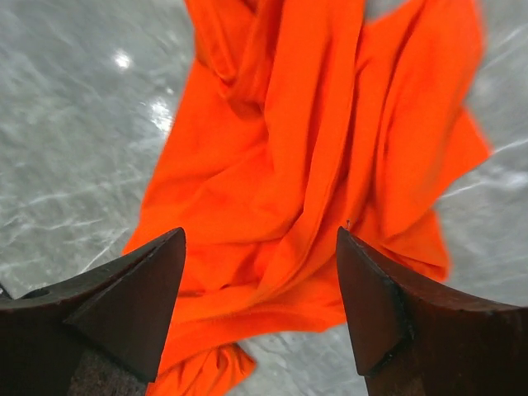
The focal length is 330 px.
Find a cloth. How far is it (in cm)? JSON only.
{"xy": [322, 119], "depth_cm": 21.5}
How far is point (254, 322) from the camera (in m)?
0.27
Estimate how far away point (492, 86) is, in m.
0.24
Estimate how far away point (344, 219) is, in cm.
22.9
